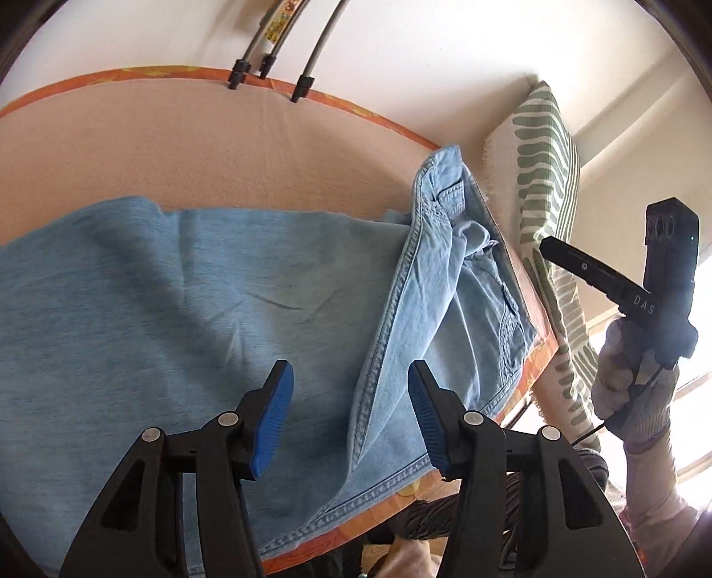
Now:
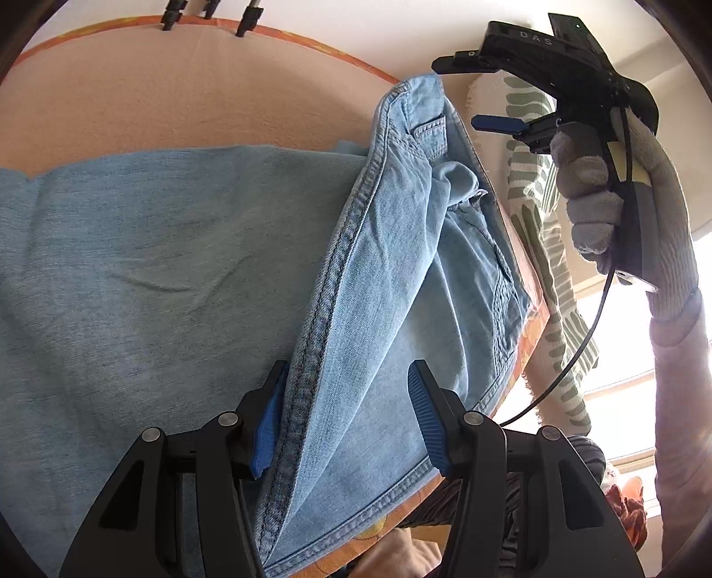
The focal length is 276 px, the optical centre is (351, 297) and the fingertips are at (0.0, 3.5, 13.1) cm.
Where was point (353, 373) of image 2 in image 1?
[404, 364]
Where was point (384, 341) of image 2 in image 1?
[421, 347]
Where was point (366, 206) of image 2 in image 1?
[412, 260]
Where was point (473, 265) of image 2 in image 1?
[484, 301]
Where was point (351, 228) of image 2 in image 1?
[403, 274]
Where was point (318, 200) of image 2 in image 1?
[380, 256]
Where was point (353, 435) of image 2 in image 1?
[402, 412]
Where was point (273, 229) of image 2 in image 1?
[351, 273]
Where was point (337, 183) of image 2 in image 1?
[392, 245]
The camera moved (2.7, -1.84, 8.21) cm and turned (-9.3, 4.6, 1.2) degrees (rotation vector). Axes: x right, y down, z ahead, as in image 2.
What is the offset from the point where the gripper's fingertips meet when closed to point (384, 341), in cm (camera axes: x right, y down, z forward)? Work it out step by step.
Same point in image 1: (421, 347)
Lens distortion: small
Corrected for the turn = (421, 347) rotated by (9.3, -4.6, -1.2) degrees = (397, 300)
Disparity in y = 300 - 341 = -41 px
Pixels from centre = 300 - 297 = 3 px
Depth = (focal length * move down - pixels from centre * move ahead) / disparity = (276 * (-1.84) - 3 * 8.21) / (-41) = (-507.84 - 24.63) / (-41) = -532.47 / (-41) = 13.0 cm
Right of the camera = (x - centre x) * depth / focal length = (384 - 351) * 13.0 / 276 = 1.6 cm
Down from the camera = (y - centre y) * depth / focal length = (341 - 297) * 13.0 / 276 = 2.1 cm
Offset = (right, down, depth) - fingertips = (1.6, 2.1, 13.0) - (0.0, 3.5, 13.1) = (1.6, -1.4, -0.1) cm
If I closed now, would that point be between the fingertips? maybe
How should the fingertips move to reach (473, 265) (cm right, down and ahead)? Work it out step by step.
Same point in image 1: (484, 301)
Lens distortion: too large to triangulate
Depth by eye: about 20.4 cm
Right of the camera: about 9.7 cm
Down from the camera: about -2.6 cm
Offset = (right, down, depth) - fingertips = (9.7, -2.6, 20.4) - (0.0, 3.5, 13.1) = (9.7, -6.1, 7.3) cm
If I closed now, would that point be between the fingertips? no
